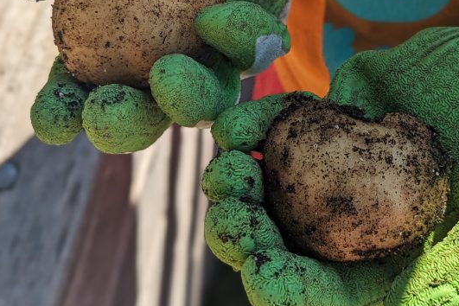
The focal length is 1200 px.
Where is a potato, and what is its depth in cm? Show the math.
Position in the image: (352, 181)
Edge pixels: (264, 163), (446, 199)
Size in the image = √((446 − 264)² + (199 − 163)²) = 186 px
True size ≈ 5.8 cm
Depth = focal length × true size ÷ size in the image = 1200 × 5.8 ÷ 186 = 37.4 cm
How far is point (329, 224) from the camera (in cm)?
37.0
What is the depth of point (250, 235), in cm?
36.1
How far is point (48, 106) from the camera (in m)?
0.39
